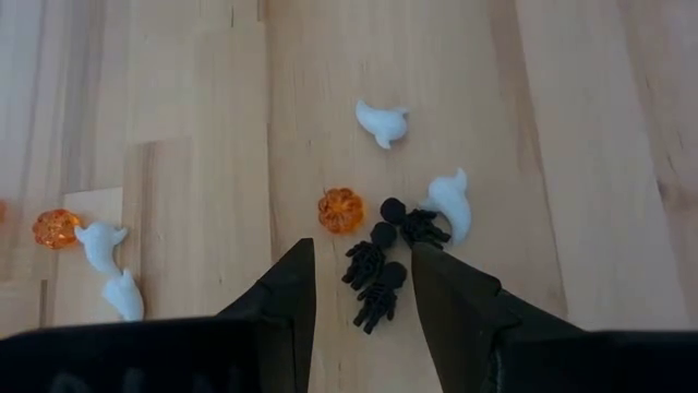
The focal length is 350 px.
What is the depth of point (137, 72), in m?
0.219
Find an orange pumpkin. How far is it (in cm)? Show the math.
Location: (339, 210)
Edges: (341, 188), (341, 235)
Size in the image = 235 − 188 = 47 px
Real size ≈ 2.3 cm
Depth = focal length × real size / size in the image = 350 × 2.3 / 47 = 17.1 cm
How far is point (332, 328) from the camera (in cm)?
17.3
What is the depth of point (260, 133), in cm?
19.7
